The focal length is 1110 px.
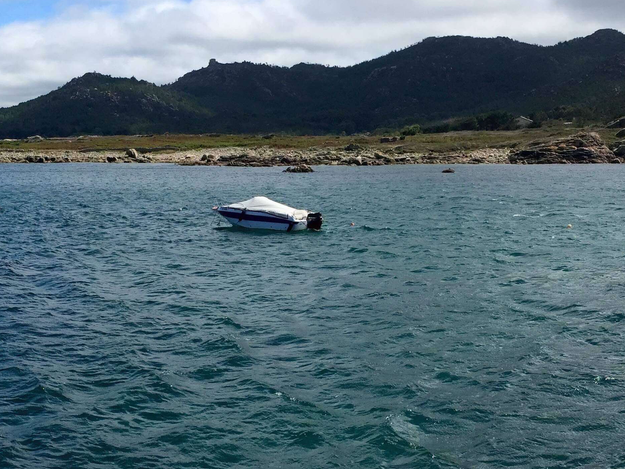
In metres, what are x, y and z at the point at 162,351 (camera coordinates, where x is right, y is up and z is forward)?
(-4.06, -3.18, 30.37)

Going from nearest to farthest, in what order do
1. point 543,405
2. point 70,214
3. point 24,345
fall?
1. point 543,405
2. point 24,345
3. point 70,214

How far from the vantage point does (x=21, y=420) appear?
76.2ft

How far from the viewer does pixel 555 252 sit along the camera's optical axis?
177ft

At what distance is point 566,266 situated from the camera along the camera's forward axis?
48.5 metres

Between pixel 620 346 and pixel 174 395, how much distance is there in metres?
12.7

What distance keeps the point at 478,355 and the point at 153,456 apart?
1149 cm

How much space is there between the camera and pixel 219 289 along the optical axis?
140 ft

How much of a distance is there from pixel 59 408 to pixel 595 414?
11.5m

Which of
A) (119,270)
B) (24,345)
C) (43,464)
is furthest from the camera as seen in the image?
(119,270)

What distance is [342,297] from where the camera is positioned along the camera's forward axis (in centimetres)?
4041

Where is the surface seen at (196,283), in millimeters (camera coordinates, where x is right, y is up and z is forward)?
(-4588, -1949, 44292)

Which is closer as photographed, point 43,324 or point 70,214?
point 43,324

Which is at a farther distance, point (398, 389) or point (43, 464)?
point (398, 389)

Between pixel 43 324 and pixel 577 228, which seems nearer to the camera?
pixel 43 324

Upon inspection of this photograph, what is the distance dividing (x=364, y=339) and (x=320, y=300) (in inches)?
296

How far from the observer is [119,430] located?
22473 millimetres

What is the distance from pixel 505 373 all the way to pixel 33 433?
37.7 ft

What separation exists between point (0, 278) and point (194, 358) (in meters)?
18.6

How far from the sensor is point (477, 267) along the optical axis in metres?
48.1

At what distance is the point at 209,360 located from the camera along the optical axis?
29.2 meters

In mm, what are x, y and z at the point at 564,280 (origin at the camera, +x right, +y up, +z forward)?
(10063, -1846, 43905)

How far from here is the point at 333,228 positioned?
6876 cm
